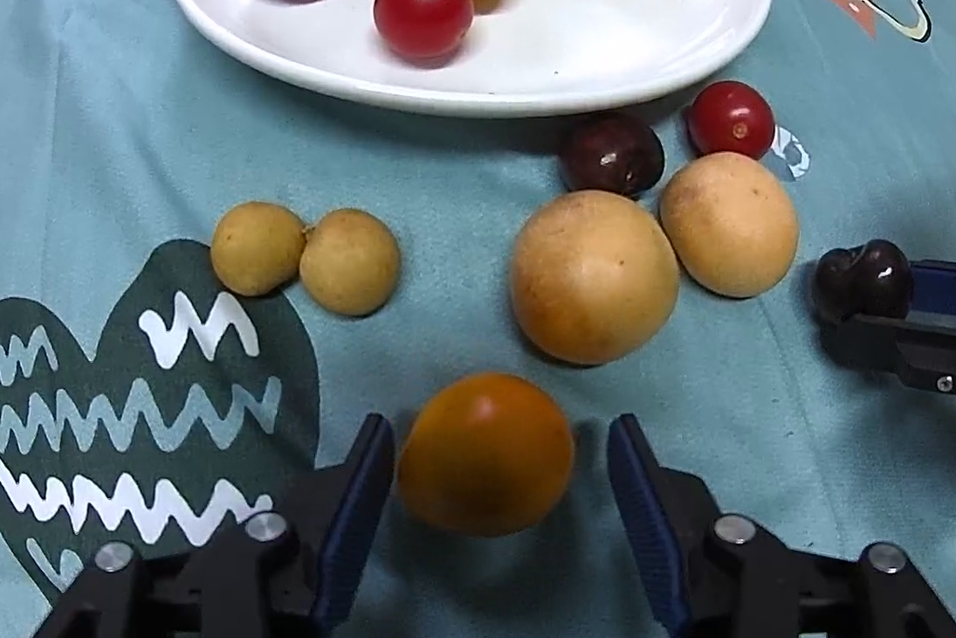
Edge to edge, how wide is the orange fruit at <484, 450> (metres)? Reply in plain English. Measured across, the orange fruit at <484, 450> comes to 0.038 m.
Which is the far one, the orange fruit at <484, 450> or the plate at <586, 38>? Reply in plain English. Checking the orange fruit at <484, 450> against the plate at <586, 38>, the farther from the camera turns out to be the plate.
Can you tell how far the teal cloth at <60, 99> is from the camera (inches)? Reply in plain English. The teal cloth at <60, 99> is at a depth of 5.9 in.
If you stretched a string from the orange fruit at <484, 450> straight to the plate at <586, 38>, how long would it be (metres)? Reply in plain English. Measured in 3D, the distance from the orange fruit at <484, 450> to the plate at <586, 38> is 0.149 m.
